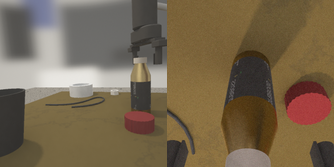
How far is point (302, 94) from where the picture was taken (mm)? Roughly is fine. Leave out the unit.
223
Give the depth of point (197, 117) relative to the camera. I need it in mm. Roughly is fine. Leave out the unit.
281
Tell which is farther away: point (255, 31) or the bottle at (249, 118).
point (255, 31)
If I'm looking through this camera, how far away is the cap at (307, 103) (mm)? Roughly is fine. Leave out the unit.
230
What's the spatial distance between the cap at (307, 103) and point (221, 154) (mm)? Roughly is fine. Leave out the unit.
187
